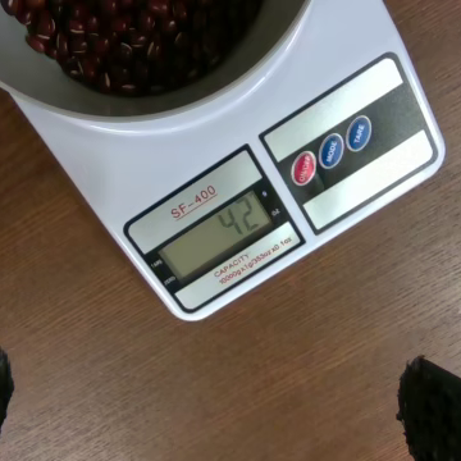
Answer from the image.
Relative to where the gripper currently aims, the white scale at (341, 192) lies 6.0 centimeters to the right and 0.3 centimeters up.
Along where the gripper points, the separation between its tips and the white scale at (341, 192) is 11.3 centimeters.
